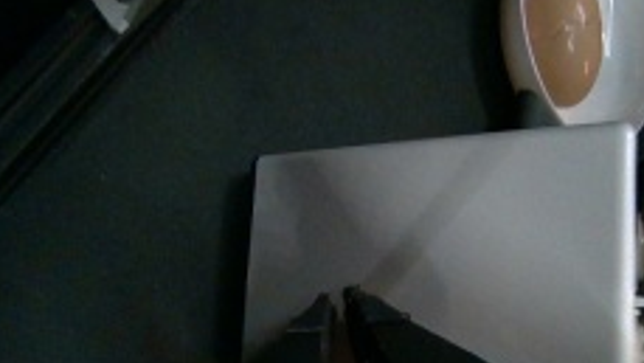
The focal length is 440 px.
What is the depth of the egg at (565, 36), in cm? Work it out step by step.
Real size ≈ 3.8 cm
Edges: (530, 36), (600, 36)
Size in pixels = 600 - 530 = 70 px
Distance = focal length * real size / size in pixels = 440 * 3.8 / 70 = 23.9 cm
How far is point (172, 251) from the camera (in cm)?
18.4
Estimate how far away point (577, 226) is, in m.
0.11
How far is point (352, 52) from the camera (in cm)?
21.7
